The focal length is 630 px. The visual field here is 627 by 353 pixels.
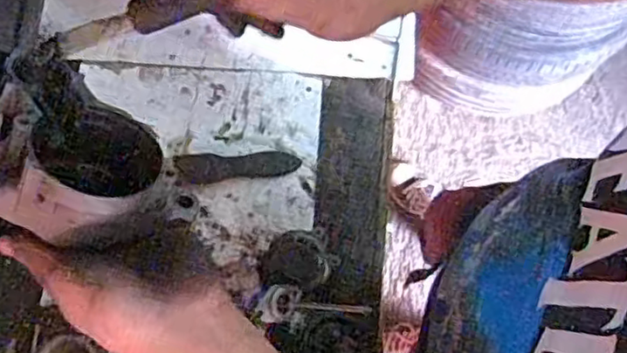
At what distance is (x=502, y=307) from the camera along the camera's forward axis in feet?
1.321

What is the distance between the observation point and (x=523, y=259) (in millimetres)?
408

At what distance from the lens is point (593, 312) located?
0.307 meters

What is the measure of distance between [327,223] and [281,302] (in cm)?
15.9

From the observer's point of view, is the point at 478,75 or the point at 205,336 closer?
the point at 205,336

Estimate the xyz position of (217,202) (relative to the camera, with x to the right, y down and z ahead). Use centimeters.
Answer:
(-13.4, 3.6, 88.7)

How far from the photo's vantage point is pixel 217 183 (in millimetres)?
889

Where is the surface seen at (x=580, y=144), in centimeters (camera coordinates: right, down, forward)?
(66.4, -7.9, 157.6)

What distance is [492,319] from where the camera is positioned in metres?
0.408

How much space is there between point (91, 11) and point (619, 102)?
127.4 centimetres

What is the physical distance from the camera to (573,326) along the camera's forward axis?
31.8 cm

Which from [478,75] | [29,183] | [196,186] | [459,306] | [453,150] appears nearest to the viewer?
[29,183]

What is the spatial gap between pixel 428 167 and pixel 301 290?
32.88 inches

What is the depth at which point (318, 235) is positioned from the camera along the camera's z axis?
2.757 feet

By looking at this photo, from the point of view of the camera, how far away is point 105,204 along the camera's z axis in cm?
33.4

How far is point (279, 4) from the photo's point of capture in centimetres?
29.7

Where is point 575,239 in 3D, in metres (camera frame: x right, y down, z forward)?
(0.147, 0.035, 0.355)

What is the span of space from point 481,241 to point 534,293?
0.129 meters

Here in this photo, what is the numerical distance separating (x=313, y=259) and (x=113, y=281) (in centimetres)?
49.8

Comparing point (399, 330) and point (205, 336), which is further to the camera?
point (399, 330)

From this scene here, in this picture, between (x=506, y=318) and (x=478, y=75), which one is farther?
(x=478, y=75)

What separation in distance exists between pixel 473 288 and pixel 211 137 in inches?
20.88

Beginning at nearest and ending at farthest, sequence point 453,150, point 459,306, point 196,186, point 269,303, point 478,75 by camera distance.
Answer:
point 459,306 → point 269,303 → point 196,186 → point 478,75 → point 453,150
